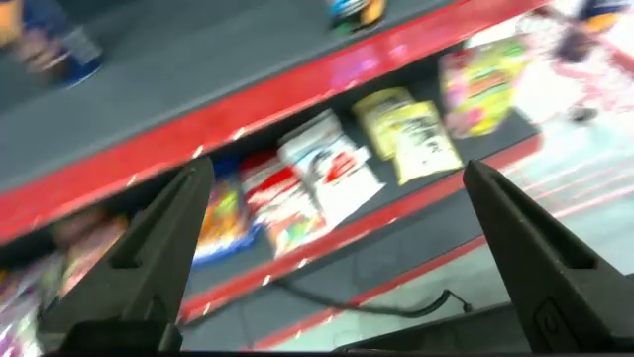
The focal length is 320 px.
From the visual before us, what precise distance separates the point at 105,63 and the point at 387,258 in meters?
0.892

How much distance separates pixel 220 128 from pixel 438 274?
97.7 centimetres

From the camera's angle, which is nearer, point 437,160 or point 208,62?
point 208,62

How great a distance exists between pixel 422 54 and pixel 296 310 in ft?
2.837

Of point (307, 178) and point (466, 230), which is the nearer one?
point (307, 178)

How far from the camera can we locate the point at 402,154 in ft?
2.328

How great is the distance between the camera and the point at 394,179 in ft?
2.332

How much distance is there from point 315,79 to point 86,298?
0.995ft

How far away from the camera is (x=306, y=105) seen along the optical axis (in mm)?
346

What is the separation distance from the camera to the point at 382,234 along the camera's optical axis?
3.524 feet

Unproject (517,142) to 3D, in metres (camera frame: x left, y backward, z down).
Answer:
(-0.444, -0.710, -0.094)

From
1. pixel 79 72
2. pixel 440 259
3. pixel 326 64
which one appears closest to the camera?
pixel 326 64

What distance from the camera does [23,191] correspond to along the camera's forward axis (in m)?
0.318

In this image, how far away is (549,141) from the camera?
1217mm

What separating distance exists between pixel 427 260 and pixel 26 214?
969 millimetres

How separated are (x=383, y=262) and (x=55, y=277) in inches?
34.12

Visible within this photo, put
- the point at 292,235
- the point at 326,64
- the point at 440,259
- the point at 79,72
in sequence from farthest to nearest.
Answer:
the point at 440,259 → the point at 292,235 → the point at 79,72 → the point at 326,64

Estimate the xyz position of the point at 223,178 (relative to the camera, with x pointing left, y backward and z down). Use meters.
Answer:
(0.216, -0.752, -0.013)

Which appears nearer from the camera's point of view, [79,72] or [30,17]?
[30,17]

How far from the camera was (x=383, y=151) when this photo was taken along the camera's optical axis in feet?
2.438

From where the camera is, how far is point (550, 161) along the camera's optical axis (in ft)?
3.895

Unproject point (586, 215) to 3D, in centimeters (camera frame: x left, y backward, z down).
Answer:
(-92.3, -109.5, 10.5)

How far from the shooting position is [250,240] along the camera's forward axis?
2.205 ft
